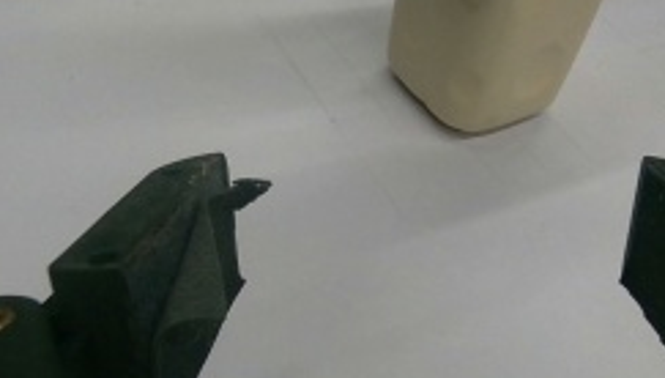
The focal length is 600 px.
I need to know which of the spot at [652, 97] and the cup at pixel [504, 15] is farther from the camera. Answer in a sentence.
The spot at [652, 97] is further.

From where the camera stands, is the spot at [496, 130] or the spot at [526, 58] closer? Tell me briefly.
the spot at [526, 58]

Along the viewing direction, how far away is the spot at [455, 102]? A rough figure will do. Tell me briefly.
Approximately 296 mm.

